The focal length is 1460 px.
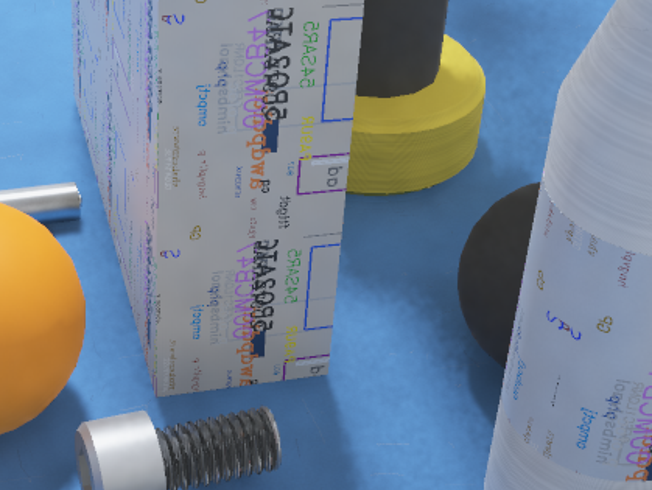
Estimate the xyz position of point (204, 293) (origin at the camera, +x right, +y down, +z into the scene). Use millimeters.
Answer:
(-37, 15, 445)

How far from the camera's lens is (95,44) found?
0.52 m

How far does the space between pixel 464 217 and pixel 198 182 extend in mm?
166

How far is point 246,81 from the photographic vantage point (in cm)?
40.5

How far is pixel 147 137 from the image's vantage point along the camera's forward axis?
1.398ft

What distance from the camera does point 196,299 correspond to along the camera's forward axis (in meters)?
0.45

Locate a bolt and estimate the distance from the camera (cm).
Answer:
(167,461), 41.6 cm

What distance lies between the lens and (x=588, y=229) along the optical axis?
356mm

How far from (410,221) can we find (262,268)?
0.399 feet

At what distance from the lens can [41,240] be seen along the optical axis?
0.43 metres

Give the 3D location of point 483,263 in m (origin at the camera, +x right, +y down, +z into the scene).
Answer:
(0.049, 0.006, 0.457)

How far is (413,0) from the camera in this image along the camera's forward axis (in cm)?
53.7

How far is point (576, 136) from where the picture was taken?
0.35 meters
